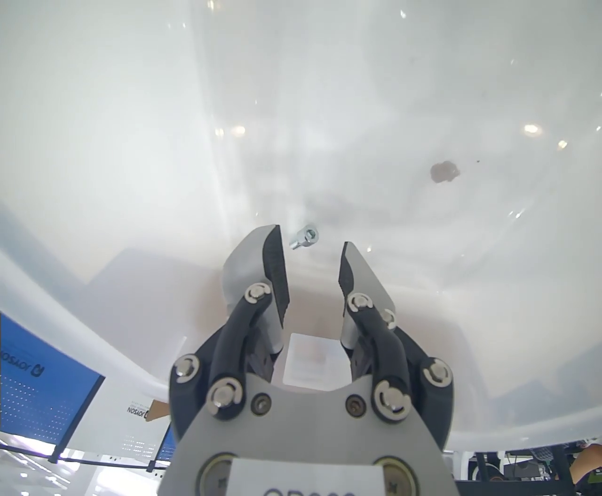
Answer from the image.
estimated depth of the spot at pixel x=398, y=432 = 5.4 cm
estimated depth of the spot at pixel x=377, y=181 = 11.7 cm
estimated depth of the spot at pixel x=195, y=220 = 15.8 cm
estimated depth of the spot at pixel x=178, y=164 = 12.7 cm
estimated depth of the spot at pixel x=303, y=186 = 12.9 cm
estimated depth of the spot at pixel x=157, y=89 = 9.7 cm
